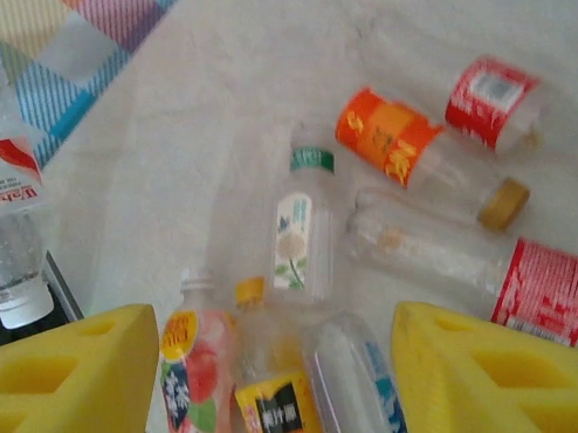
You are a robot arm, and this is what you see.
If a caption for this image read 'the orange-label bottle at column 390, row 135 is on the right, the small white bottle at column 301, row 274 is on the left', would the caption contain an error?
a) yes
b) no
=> b
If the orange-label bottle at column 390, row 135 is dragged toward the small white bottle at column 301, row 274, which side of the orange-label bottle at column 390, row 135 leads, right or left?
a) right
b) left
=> b
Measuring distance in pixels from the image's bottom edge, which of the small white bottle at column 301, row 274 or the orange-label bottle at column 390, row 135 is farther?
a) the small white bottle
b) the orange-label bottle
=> b
